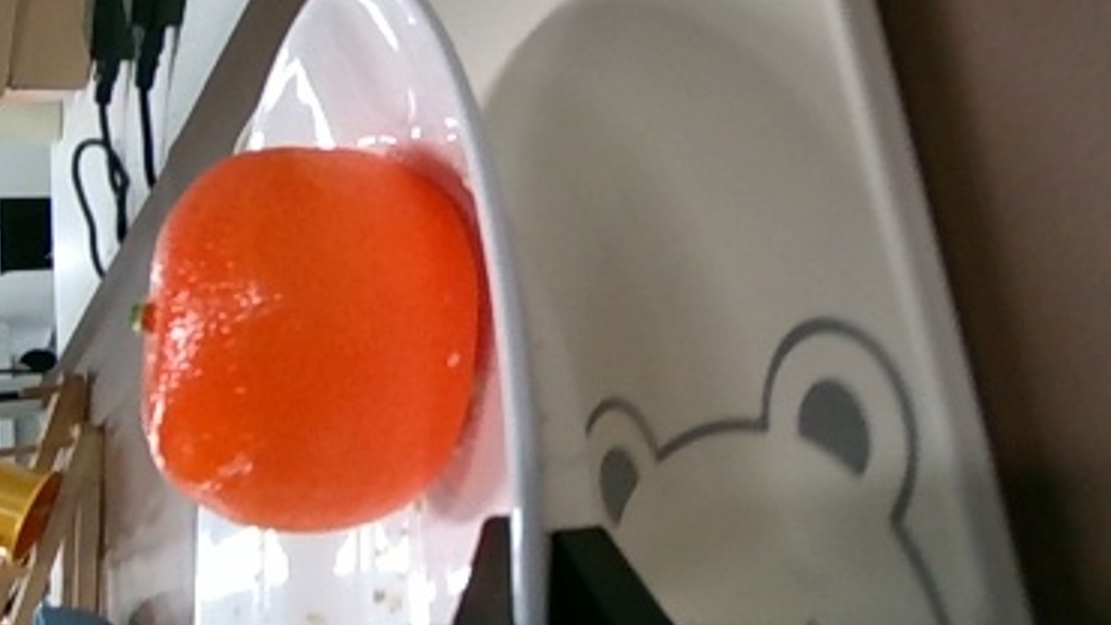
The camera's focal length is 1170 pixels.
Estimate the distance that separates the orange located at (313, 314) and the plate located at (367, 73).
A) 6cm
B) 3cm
A
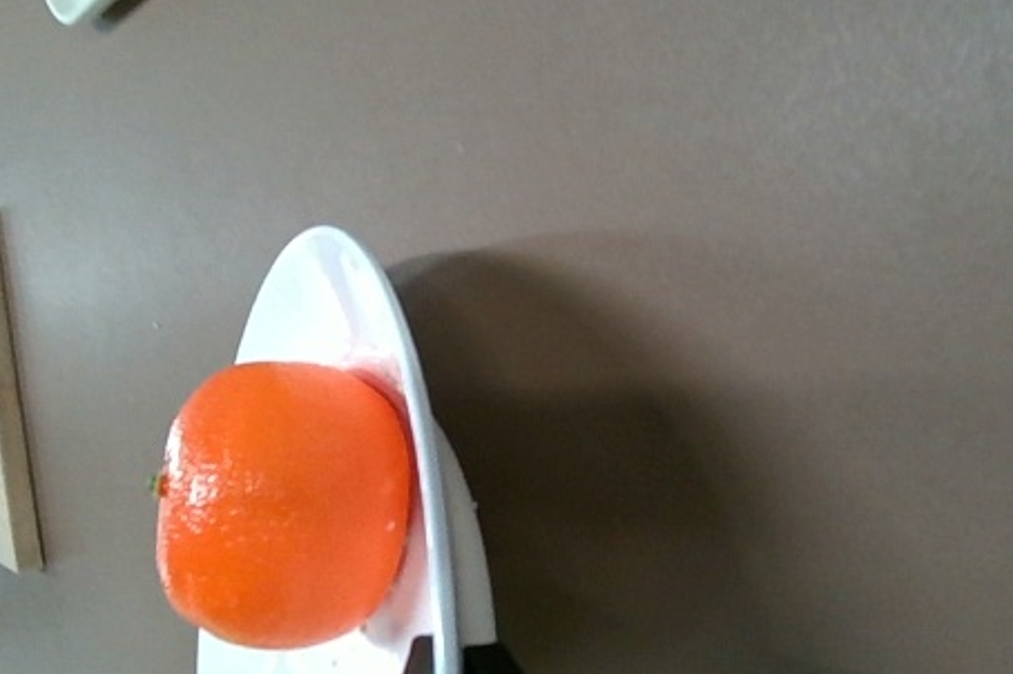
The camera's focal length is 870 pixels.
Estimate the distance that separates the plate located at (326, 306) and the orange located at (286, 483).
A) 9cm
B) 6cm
B
